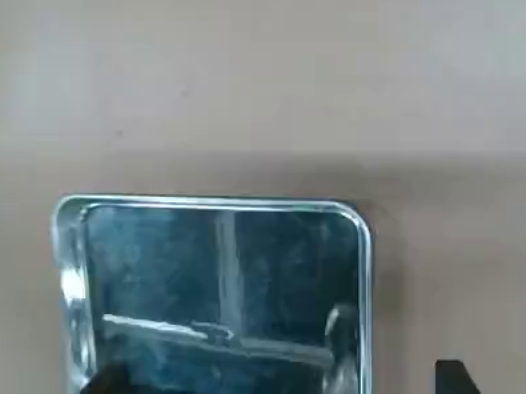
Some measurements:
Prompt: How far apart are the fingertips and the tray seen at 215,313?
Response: 272 millimeters from the fingertips.

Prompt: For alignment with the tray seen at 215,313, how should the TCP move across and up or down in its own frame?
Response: Move 73 millimeters to the left and 79 millimeters down.

